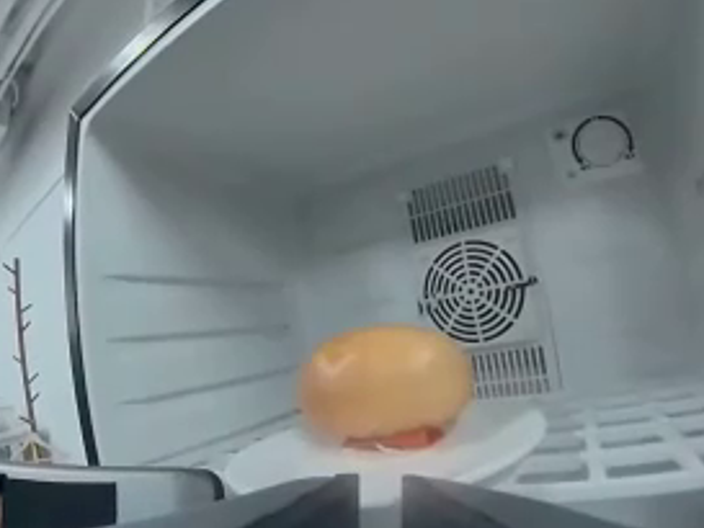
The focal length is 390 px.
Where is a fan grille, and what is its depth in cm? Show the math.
Location: (473, 289)
Endpoints: (437, 255), (510, 328)
Apparent span = sqrt((510 - 437)^2 + (328 - 255)^2) = 103 px
Physical span: about 8.4 cm
Depth = focal length * physical span / apparent span = 390 * 8.4 / 103 = 31.8 cm
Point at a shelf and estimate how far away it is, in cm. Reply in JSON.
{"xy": [679, 436], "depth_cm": 13.7}
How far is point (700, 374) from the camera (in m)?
0.229
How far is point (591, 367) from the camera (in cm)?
26.9
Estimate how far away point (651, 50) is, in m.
0.205
